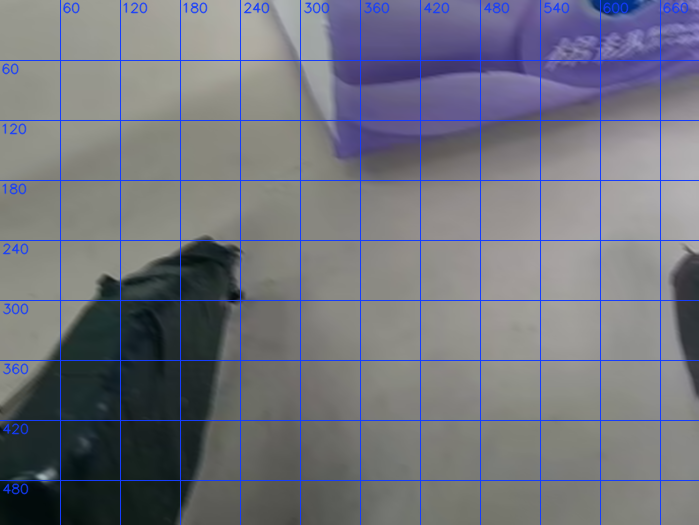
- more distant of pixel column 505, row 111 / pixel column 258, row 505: Pixel column 505, row 111
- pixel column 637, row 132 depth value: 5.3 inches
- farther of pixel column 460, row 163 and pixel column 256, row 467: Pixel column 460, row 163
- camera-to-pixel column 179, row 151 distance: 5.3 inches
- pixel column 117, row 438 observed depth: 2.5 inches
